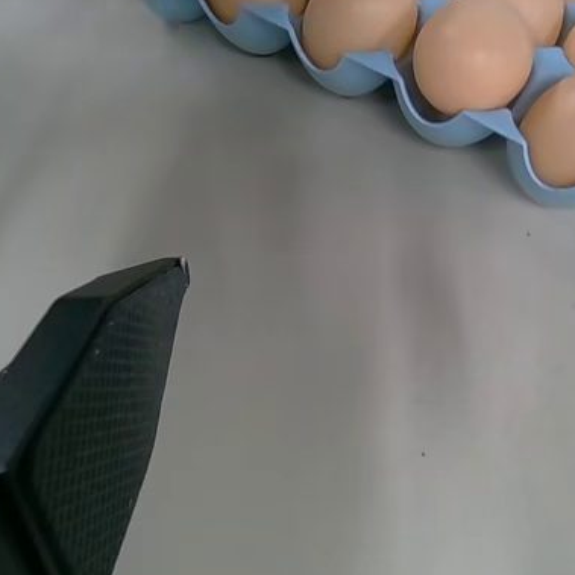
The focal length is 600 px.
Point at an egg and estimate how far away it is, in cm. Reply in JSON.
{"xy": [472, 49], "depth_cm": 20.6}
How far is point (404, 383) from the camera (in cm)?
17.2
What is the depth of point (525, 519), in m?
0.149
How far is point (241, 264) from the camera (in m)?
0.193
